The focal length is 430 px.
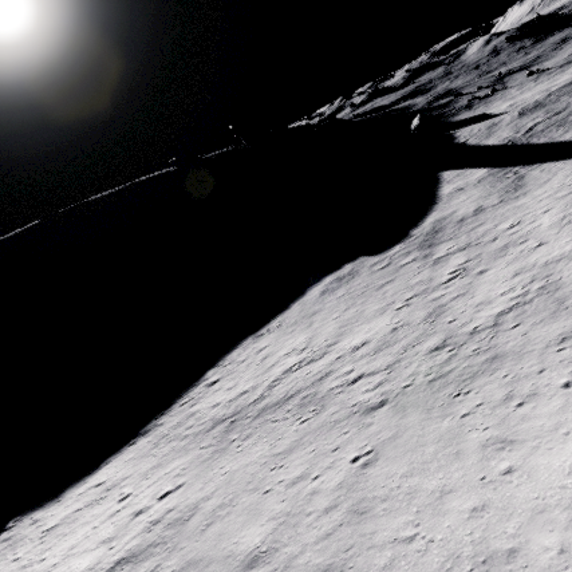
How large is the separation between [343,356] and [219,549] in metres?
10.5

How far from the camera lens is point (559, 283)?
61.6ft

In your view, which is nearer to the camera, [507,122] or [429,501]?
[429,501]

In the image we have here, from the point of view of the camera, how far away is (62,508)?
960 inches

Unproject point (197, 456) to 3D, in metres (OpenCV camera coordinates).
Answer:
(-4.32, 7.91, 21.32)

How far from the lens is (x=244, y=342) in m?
32.4

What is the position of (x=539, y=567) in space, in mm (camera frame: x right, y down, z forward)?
(4742, 5238, 9358)

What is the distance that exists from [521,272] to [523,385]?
9075 mm

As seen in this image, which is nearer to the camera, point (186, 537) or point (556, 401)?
point (556, 401)

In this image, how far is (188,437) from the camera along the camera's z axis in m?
23.9

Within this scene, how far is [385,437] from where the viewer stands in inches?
594

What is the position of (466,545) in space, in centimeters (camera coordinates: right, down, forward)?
(383, 549, 1043)

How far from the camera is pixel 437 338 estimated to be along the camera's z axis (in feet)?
63.7

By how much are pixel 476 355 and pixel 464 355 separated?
47 cm

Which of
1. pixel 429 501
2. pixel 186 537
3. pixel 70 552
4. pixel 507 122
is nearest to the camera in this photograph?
pixel 429 501

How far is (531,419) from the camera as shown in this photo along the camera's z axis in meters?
12.8

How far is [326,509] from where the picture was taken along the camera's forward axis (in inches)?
532

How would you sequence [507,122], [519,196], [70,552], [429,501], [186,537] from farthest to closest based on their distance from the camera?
[507,122] → [519,196] → [70,552] → [186,537] → [429,501]

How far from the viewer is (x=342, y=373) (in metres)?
21.0

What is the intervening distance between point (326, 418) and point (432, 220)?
2437cm

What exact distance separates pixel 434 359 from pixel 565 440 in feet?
21.1

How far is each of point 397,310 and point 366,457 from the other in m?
11.1

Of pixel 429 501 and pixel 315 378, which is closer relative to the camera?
pixel 429 501
